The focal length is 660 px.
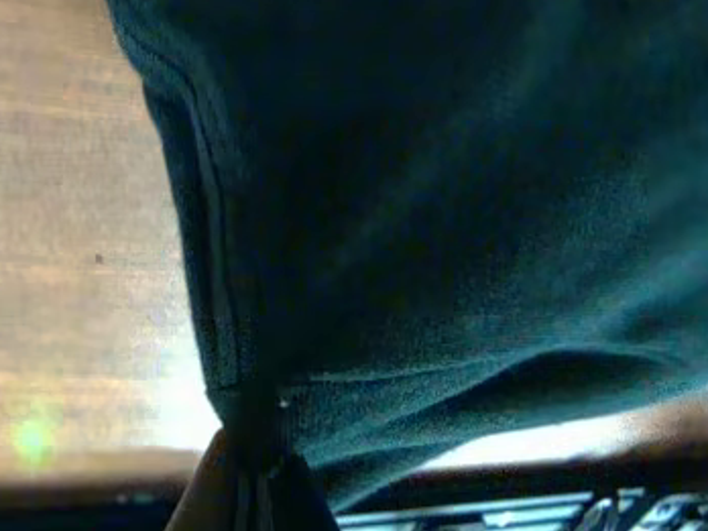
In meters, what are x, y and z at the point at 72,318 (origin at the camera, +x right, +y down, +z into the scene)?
(-0.110, 0.021, 0.247)

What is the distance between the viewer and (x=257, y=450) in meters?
0.084

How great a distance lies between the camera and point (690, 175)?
0.868ft

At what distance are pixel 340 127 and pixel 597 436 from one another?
0.334 m

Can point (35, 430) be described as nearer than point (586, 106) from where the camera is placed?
No

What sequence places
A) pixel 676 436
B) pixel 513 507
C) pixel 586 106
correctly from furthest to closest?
pixel 676 436
pixel 513 507
pixel 586 106

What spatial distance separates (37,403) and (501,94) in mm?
221

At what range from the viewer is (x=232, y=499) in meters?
0.071

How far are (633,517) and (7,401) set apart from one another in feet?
1.362

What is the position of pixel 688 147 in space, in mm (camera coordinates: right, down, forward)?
(122, -44, 259)

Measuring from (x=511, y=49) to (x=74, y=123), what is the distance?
141 mm

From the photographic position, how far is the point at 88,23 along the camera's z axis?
7.10 inches

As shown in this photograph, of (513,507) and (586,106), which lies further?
(513,507)

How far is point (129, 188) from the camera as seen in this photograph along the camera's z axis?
0.721ft

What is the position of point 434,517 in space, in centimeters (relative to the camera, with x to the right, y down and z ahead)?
(4.6, 15.0, 41.2)

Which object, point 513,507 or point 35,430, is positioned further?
point 513,507

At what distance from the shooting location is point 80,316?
0.248 m

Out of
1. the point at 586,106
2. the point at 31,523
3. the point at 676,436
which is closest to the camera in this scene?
the point at 586,106

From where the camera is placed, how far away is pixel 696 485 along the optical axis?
49.5 cm

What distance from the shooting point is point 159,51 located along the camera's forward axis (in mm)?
171

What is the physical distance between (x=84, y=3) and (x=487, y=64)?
0.408 ft

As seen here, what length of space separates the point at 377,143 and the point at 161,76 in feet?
0.226

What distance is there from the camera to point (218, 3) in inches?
6.81
